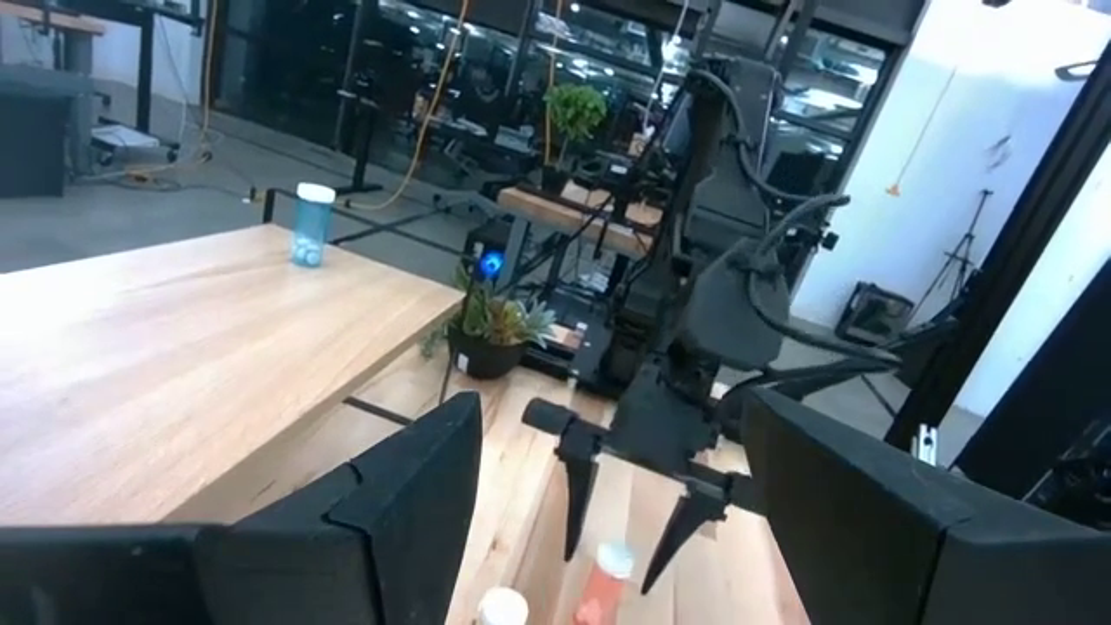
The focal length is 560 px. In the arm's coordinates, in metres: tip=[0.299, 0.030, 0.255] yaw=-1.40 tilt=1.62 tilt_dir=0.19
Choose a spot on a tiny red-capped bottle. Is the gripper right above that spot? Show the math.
Tiny red-capped bottle: pixel (610, 582)
Where the gripper would land: below the picture
Error right in the picture ≈ 0.090 m
Error up in the picture ≈ 0.207 m
Picture right, in the arm's axes = (cos(yaw), sin(yaw)) = (cos(-1.40), sin(-1.40)) = (0.170, -0.985)
Picture up, in the arm's axes = (-sin(yaw), cos(yaw)) = (0.985, 0.170)
Move = error right × picture right + error up × picture up = 0.090 × (0.170, -0.985) + 0.207 × (0.985, 0.170) = (0.219, -0.053) m
New position = tip + move = (0.299, 0.030) + (0.219, -0.053) = (0.518, -0.023) m
Length of the move = √(0.219² + (-0.053)²) = 0.225 m
Lined up (within 0.02 m)? 0.225 ≥ 0.02, so no
